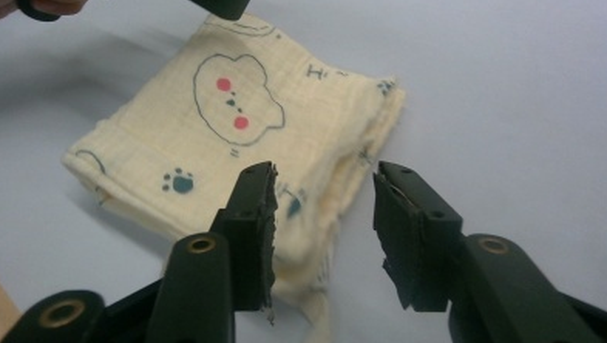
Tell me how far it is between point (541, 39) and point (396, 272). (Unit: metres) 0.256 metres
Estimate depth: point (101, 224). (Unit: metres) 0.177 metres
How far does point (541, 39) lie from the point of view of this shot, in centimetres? 25.1 centimetres
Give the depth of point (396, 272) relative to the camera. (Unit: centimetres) 8.7 centimetres
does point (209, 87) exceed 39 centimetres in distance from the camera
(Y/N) N
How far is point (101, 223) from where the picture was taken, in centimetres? 17.7 centimetres
